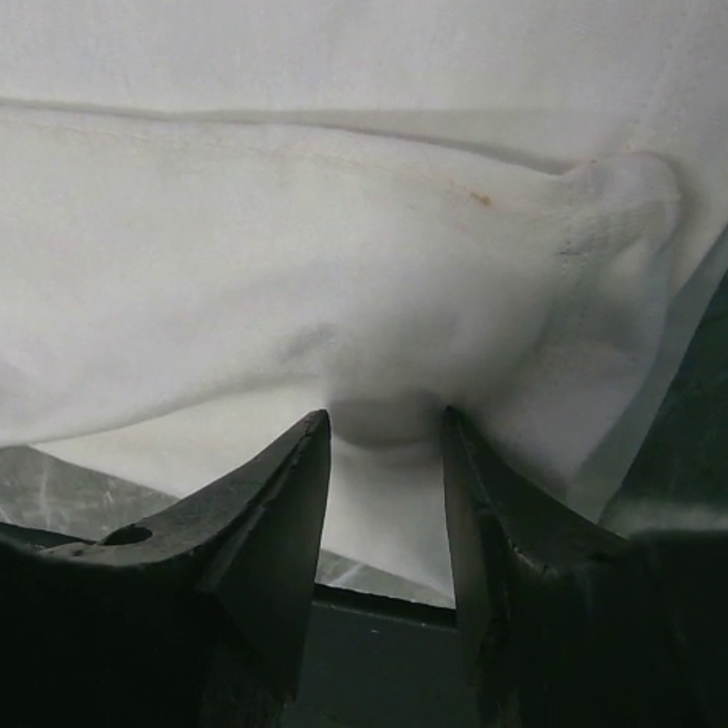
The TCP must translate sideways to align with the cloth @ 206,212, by 40 mm left.
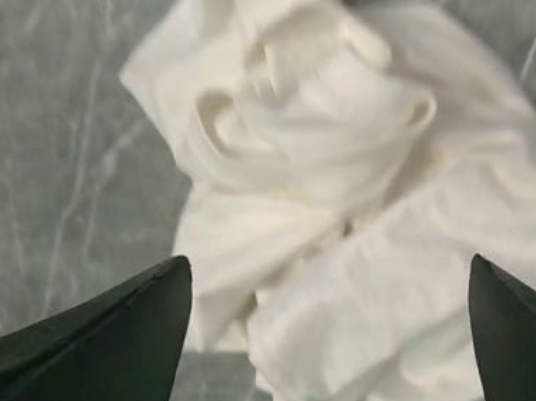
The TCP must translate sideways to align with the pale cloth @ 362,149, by 11 mm right.
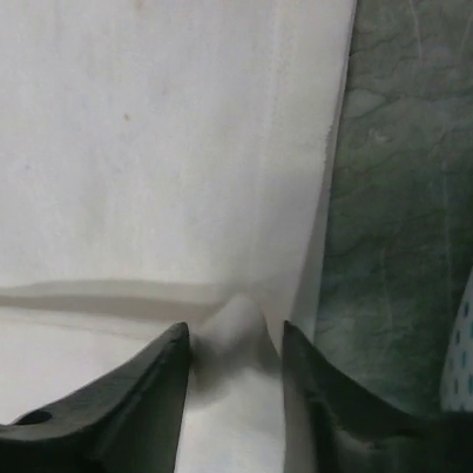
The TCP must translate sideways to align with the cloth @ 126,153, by 36 mm left.
